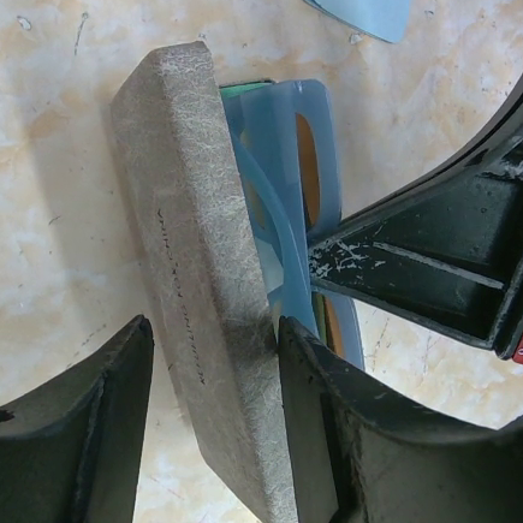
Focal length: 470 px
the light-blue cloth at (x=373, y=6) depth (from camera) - 10 inches
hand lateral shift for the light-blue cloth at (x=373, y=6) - 3 inches to the right
